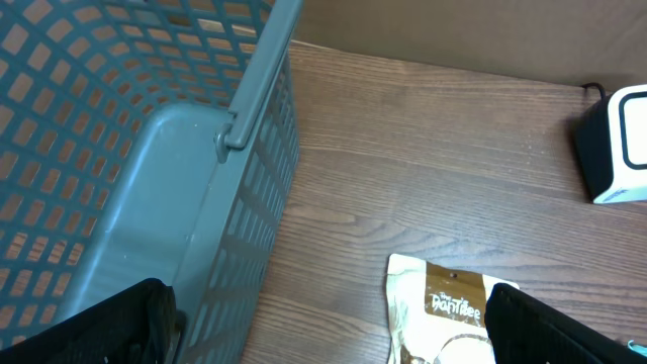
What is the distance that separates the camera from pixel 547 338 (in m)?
0.071

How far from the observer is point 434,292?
1.214 ft

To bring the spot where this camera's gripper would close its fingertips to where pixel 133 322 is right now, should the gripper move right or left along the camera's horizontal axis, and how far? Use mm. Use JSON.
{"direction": "left", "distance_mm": 46}

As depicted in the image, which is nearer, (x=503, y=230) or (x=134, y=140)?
(x=503, y=230)

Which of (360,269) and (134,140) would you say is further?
(134,140)

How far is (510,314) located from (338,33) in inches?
19.01

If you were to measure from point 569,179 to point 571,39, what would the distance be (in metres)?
0.174

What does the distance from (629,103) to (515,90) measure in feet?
0.450

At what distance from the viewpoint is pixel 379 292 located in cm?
40.2

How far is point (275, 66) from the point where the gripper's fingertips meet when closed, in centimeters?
14.2

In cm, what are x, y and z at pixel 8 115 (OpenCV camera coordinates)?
(-26.6, -5.6, 27.3)

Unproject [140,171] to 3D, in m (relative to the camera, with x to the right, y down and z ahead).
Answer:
(-0.256, -0.016, 0.451)

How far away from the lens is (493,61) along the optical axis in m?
0.464

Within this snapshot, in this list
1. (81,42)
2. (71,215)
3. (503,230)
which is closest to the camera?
(81,42)

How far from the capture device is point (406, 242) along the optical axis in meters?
0.418

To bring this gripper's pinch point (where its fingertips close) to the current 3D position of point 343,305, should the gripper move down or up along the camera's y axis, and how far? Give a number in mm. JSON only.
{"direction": "down", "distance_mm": 117}

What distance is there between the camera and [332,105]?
0.488 m

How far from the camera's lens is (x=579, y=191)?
0.418m

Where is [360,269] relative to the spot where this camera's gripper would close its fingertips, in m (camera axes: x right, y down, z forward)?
(0.045, 0.075, 0.317)

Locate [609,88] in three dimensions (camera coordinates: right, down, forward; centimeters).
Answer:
(39.8, -13.3, 45.6)

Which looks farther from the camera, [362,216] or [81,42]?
[362,216]

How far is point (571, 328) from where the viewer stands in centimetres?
6.7

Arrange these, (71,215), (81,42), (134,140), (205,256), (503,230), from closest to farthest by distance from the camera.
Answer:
(205,256)
(81,42)
(71,215)
(503,230)
(134,140)

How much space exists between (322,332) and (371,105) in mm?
314

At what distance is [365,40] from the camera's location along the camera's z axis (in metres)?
0.490

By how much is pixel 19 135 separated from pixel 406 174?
41.3cm

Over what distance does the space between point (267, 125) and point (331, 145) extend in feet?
0.755
